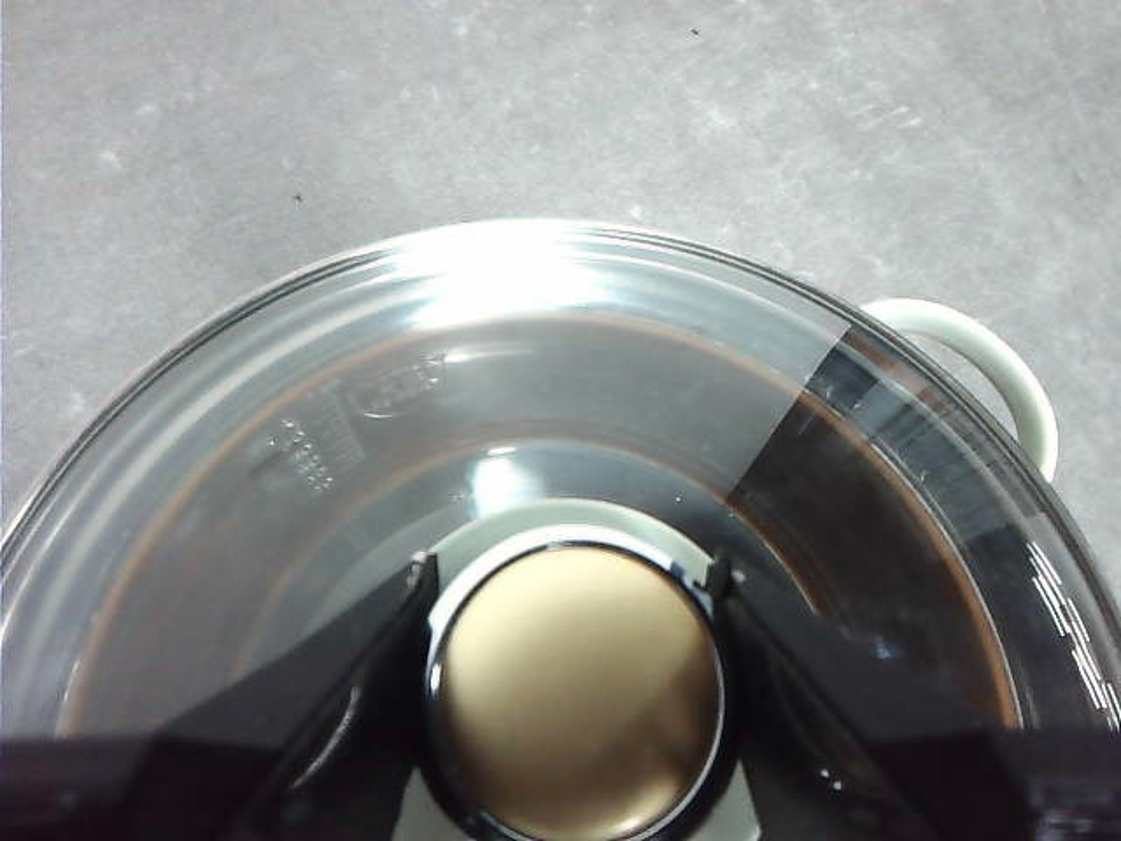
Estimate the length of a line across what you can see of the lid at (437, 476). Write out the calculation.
Actual size ≈ 22.4 cm
Edges: (50, 479), (1034, 472)
Size in the image = sqrt((1034 - 50)^2 + (479 - 472)^2) = 984 px
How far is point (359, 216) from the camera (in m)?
0.367
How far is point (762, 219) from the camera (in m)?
0.382
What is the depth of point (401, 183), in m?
0.376
